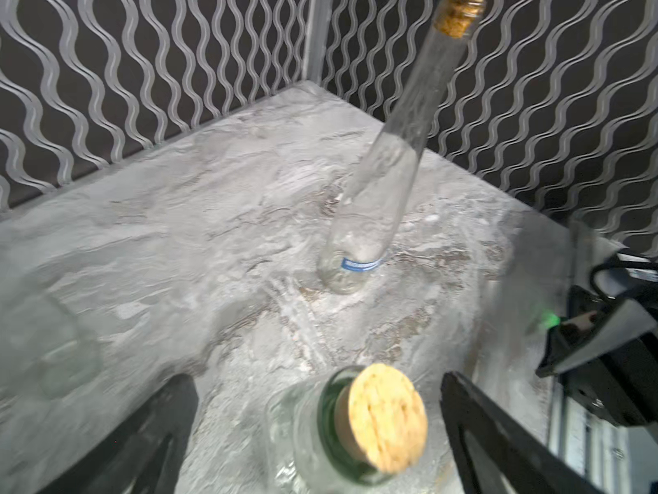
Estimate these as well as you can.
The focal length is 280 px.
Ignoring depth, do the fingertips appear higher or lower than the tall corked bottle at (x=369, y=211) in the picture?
The fingertips are lower in the picture.
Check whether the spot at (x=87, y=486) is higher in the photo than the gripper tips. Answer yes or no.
No.
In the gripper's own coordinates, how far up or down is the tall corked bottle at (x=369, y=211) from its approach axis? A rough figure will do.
Move 2 cm down.
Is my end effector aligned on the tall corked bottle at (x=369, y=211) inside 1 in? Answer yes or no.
no
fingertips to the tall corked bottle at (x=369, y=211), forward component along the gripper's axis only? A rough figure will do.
Looks like 20 cm.
